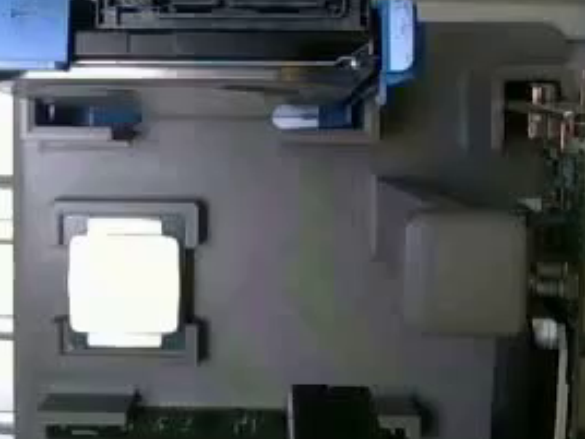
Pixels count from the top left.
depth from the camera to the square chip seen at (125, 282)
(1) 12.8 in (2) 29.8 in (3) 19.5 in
(1)
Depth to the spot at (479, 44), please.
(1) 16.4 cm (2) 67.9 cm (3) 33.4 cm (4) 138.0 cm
(3)
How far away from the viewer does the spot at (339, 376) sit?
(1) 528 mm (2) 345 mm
(2)
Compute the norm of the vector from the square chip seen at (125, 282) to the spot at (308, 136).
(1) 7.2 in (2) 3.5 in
(2)
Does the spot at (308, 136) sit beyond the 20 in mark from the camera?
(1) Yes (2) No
(2)
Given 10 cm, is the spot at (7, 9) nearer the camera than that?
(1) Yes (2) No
(2)
